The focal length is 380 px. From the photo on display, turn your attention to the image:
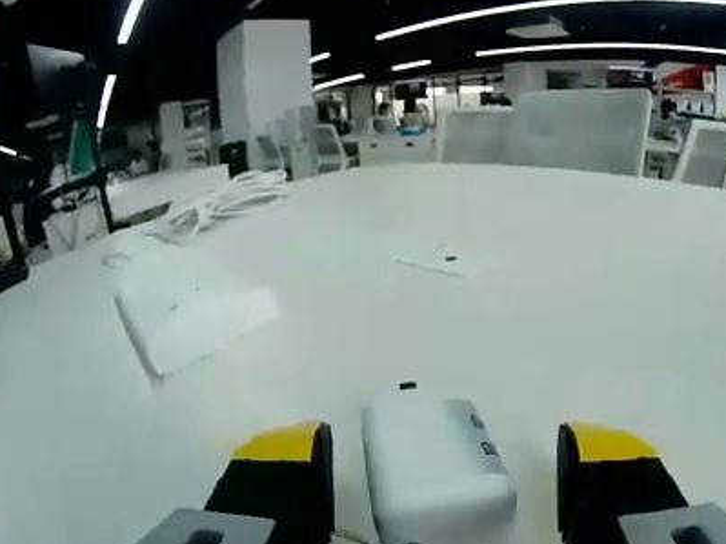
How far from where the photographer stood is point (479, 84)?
4316 millimetres

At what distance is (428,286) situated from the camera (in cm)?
28.6

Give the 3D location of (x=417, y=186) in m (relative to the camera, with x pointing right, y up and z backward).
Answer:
(0.098, 0.158, -0.695)

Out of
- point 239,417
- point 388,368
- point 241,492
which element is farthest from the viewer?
point 388,368

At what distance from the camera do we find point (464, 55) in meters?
4.218

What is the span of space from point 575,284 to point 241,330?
0.773 feet

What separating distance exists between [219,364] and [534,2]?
4828 mm

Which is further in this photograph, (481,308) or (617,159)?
(617,159)

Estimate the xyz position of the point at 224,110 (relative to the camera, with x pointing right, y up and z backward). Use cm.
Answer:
(-199.9, 216.5, -475.9)

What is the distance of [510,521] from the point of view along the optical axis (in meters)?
0.080

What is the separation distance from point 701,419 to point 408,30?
204.29 inches

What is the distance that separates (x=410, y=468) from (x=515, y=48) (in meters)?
5.185

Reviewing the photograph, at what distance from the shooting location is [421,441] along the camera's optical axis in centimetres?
9.7

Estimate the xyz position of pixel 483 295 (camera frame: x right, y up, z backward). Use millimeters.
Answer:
(83, -17, -259)

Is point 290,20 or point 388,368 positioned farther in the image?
point 290,20

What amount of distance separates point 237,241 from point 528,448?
0.432m

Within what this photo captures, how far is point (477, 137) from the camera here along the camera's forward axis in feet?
5.446

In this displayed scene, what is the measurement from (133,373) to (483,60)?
5068mm

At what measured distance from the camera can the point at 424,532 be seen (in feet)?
0.263

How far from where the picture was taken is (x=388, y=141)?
2.888m

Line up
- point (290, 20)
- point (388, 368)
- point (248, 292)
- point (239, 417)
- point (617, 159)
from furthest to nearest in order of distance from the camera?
point (290, 20)
point (617, 159)
point (248, 292)
point (388, 368)
point (239, 417)

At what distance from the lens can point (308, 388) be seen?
19.0 cm
